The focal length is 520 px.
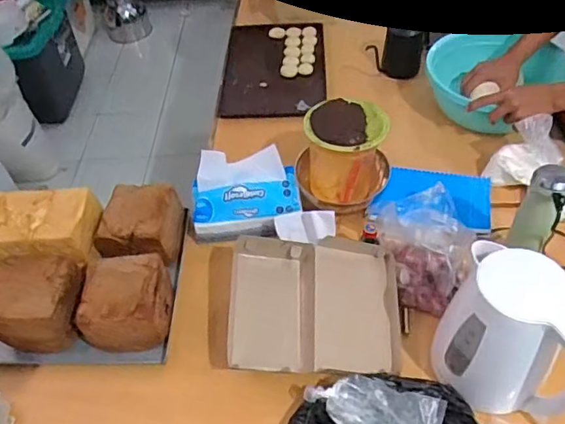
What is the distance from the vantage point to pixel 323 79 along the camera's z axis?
1198 mm

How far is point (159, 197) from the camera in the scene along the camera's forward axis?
2.871 ft

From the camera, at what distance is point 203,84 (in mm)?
2556

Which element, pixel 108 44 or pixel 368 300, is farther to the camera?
pixel 108 44

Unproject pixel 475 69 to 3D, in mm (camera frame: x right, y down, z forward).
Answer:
(407, -302, 1105)

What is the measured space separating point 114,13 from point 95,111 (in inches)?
24.03

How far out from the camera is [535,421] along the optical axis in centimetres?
69.3

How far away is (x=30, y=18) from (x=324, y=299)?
1.856 m

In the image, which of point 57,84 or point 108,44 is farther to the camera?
point 108,44

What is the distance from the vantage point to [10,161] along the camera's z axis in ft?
6.022

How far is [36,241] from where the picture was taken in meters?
0.847

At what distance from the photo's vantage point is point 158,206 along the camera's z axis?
34.02 inches

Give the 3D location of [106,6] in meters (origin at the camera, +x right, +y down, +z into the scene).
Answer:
(-0.863, -1.011, 2.571)

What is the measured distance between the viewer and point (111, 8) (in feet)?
8.498

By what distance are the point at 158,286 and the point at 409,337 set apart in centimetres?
38.8

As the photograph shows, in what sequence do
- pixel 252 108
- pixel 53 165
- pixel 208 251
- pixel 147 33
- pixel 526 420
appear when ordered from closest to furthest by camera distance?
pixel 526 420 → pixel 208 251 → pixel 252 108 → pixel 53 165 → pixel 147 33

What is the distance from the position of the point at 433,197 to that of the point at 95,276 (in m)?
0.556

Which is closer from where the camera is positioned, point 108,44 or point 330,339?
point 330,339

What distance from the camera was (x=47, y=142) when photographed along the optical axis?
6.855 feet

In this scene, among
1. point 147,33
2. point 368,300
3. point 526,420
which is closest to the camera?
point 526,420

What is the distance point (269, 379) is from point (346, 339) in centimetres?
12.9

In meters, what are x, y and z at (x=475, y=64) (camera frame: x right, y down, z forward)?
(0.405, -0.310, 1.100)

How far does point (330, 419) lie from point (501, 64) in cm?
80.0
